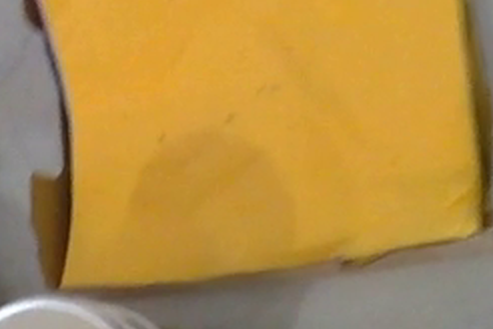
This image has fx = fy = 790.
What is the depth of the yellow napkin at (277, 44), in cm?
38.8
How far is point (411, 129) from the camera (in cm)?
33.5
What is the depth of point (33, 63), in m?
0.475
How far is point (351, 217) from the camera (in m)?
0.334
